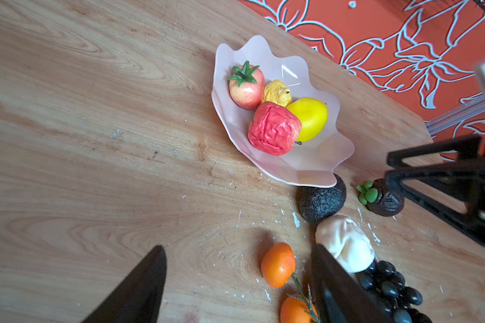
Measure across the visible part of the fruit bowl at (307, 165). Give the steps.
Real size ≈ 23.8 cm
Edge pixels: (219, 45), (336, 181)
Apparent size = √((336 − 219)² + (181 − 45)²) = 179 px
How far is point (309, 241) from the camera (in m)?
0.292
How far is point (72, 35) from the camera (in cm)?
27.0
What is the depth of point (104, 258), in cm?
18.5
